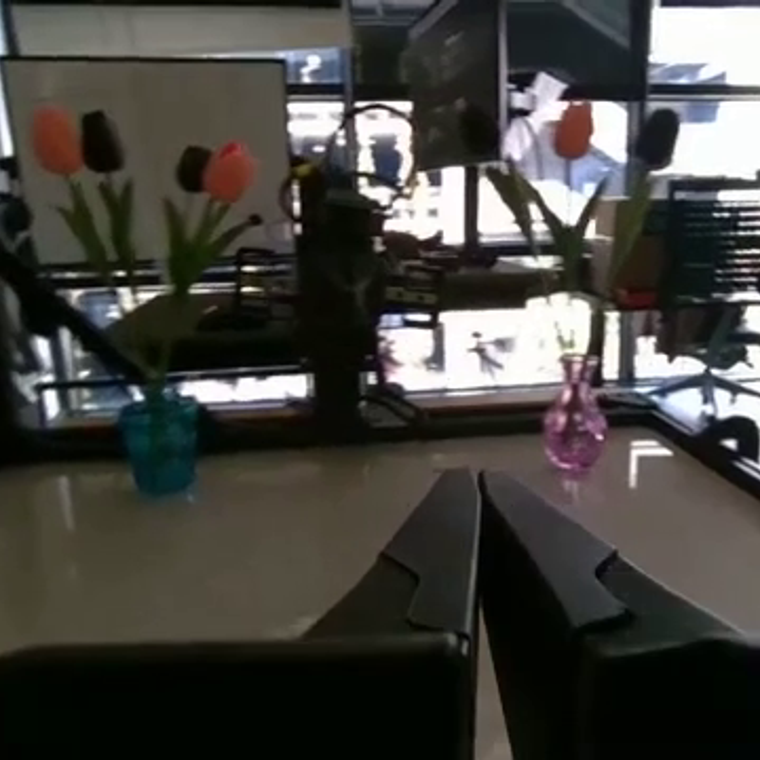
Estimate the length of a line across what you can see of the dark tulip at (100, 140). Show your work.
Real size ≈ 4.4 cm
Edge pixels: (93, 112), (108, 171)
Size in pixels = sqrt((108 - 93)^2 + (171 - 112)^2) = 61 px
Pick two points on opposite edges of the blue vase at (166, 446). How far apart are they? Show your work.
Real size ≈ 6.2 cm
Edge pixels: (125, 446), (195, 446)
Size in pixels = 195 - 125 = 70 px
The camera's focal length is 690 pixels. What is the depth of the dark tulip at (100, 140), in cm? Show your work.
Depth = focal length * real size / size in pixels = 690 * 4.4 / 61 = 49.8 cm
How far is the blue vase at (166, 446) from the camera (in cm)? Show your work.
Depth = focal length * real size / size in pixels = 690 * 6.2 / 70 = 61.1 cm
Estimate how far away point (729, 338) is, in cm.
345.4
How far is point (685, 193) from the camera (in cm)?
224.4
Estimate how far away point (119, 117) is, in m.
2.950
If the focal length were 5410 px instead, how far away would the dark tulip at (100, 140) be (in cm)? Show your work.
Depth = focal length * real size / size in pixels = 5410 * 4.4 / 61 = 390.2 cm
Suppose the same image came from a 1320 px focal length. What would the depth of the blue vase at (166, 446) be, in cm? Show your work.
Depth = focal length * real size / size in pixels = 1320 * 6.2 / 70 = 116.9 cm
